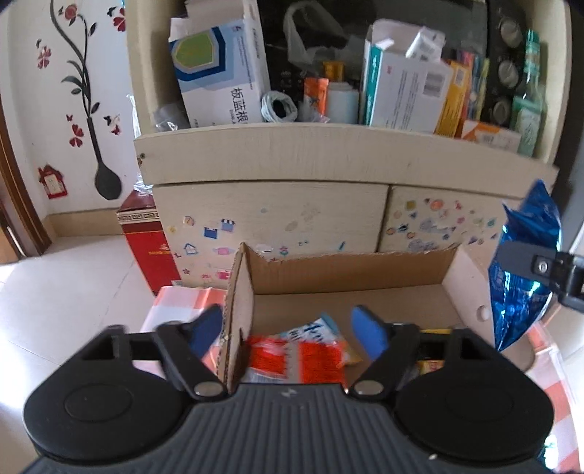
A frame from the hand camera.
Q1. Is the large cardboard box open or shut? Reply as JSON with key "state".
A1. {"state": "open"}

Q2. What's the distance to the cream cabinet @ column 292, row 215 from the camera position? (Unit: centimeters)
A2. roughly 29.5 centimeters

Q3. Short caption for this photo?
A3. Gripper above a box of packets

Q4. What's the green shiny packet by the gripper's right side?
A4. The shiny packet on the right is blue, not green.

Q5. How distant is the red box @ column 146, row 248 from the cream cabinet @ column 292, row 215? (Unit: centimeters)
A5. roughly 42.2 centimeters

